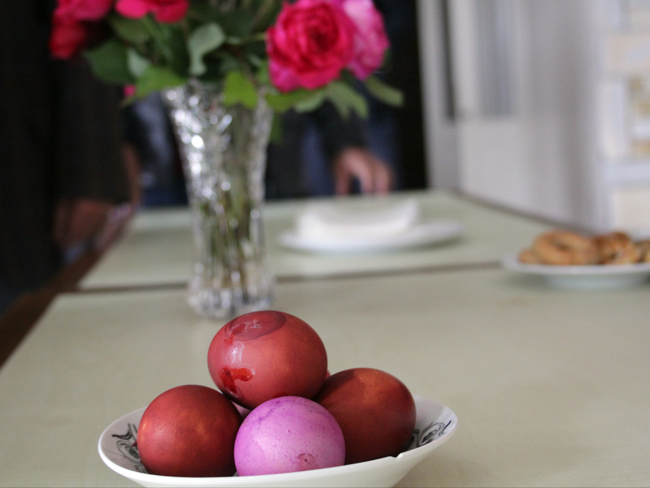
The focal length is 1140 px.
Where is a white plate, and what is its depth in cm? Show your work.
Location: (376, 243)
Opposite edges: (282, 244), (463, 231)
Apparent size = √((463 - 282)² + (244 - 231)²) = 181 px
Physical size ≈ 25.7 cm
Distance = focal length × physical size / apparent size = 1140 × 25.7 / 181 = 161.9 cm
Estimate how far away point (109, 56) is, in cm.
117.9
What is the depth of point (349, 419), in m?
0.75
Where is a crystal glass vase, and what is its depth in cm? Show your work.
Location: (223, 199)
Opposite edges: (212, 85), (236, 315)
Apparent size = √((236 - 212)² + (315 - 85)²) = 231 px
Physical size ≈ 24.3 cm
Distance = focal length × physical size / apparent size = 1140 × 24.3 / 231 = 119.9 cm
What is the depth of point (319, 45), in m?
1.05
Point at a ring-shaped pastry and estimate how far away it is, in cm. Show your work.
Location: (565, 249)
Opposite edges: (533, 244), (597, 252)
Apparent size = √((597 - 533)² + (252 - 244)²) = 64 px
Physical size ≈ 6.9 cm
Distance = focal length × physical size / apparent size = 1140 × 6.9 / 64 = 122.9 cm
